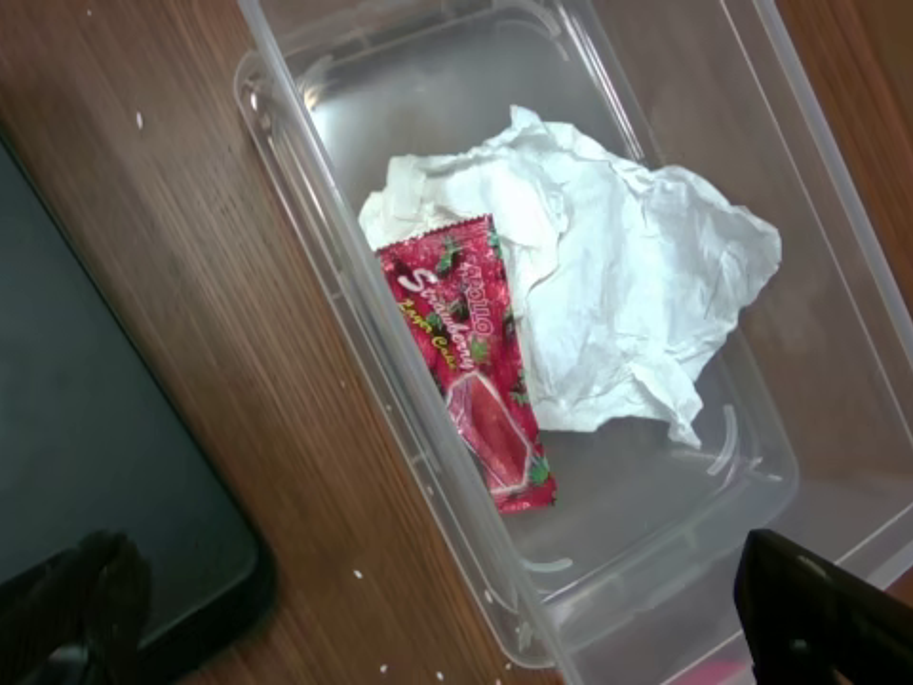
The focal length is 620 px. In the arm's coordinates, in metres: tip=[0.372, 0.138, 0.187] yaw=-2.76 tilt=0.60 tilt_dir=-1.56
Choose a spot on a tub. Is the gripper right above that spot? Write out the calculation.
Tub: pixel (896, 419)
Going straight down, the gripper lands at: (336, 454)
Offset right in the image ≈ 0.225 m
Offset up in the image ≈ 0.019 m
Image right, in the arm's axes = (cos(yaw), sin(yaw)) = (cos(-2.76), sin(-2.76)) = (-0.928, -0.372)
Image up, in the arm's axes = (-sin(yaw), cos(yaw)) = (0.372, -0.928)
Move = offset right × image right + offset up × image up = 0.225 × (-0.928, -0.372) + 0.019 × (0.372, -0.928) = (-0.202, -0.101) m
Goal = tip + move = (0.372, 0.138) + (-0.202, -0.101) = (0.170, 0.037) m
Length of the move = √((-0.202)² + (-0.101)²) = 0.226 m
Lined up (within 0.02 m)? 0.226 ≥ 0.02, so no
